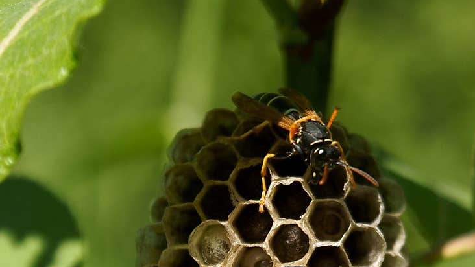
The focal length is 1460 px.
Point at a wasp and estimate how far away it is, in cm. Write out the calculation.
Position in the image: (300, 134)
Endpoints: (239, 92), (377, 185)
Span in pixels = sqrt((377 - 239)^2 + (185 - 92)^2) = 166 px
True span: about 2.1 cm
Distance from the camera = focal length * true span / span in pixels = 1460 * 2.1 / 166 = 18.5 cm
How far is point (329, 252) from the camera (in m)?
0.19
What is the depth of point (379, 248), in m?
0.18
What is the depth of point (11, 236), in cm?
21.3
